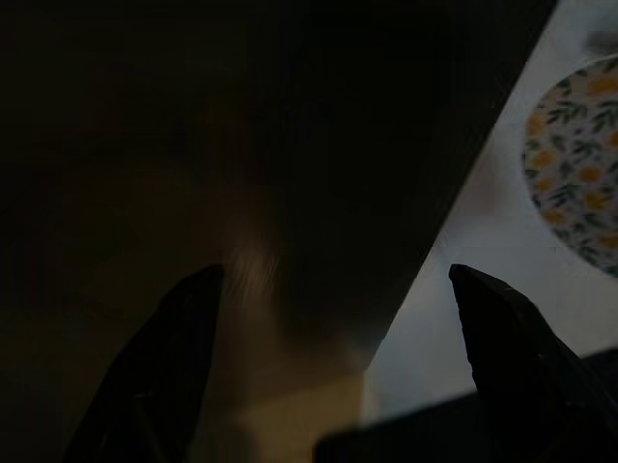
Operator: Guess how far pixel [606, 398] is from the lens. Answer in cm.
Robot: 6.4 centimeters
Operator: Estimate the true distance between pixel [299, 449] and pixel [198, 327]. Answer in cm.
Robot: 49.6 centimeters
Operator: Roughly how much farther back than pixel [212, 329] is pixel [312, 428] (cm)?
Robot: 41.5 centimeters
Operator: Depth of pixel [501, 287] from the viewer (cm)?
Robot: 9.1 centimeters
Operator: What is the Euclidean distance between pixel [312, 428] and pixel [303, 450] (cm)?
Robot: 2.9 centimeters
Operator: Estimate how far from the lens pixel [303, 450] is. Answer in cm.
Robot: 50.7 centimeters
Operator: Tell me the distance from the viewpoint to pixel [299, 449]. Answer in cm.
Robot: 50.8 centimeters
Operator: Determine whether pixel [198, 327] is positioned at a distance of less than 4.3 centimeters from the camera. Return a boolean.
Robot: False
